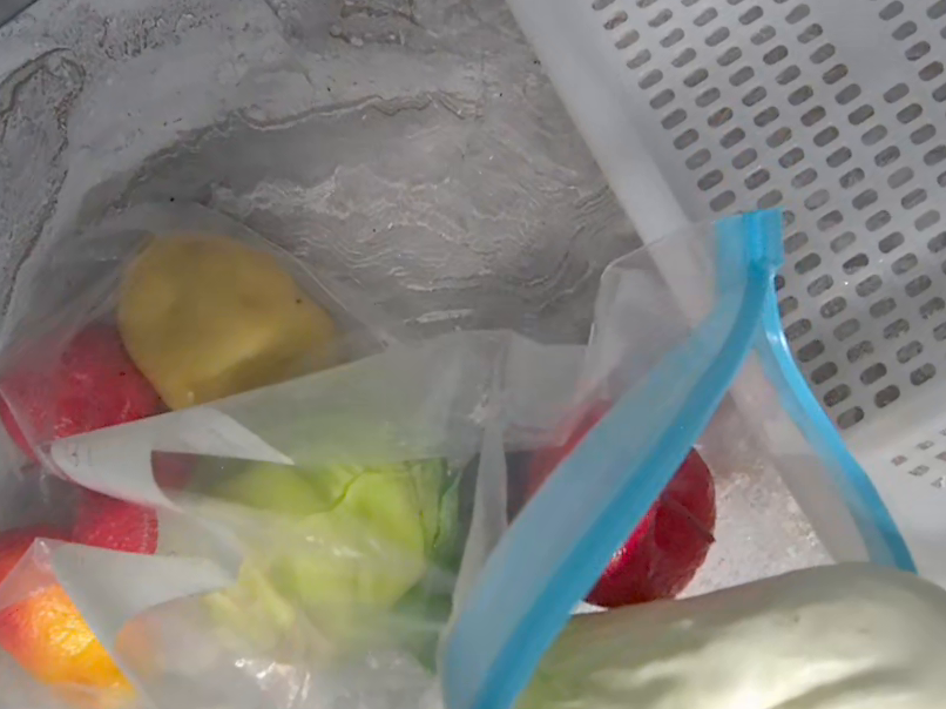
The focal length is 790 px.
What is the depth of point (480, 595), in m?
0.10
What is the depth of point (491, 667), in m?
0.09
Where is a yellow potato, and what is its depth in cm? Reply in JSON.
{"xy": [221, 321], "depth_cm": 29.8}
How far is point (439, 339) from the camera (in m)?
0.33
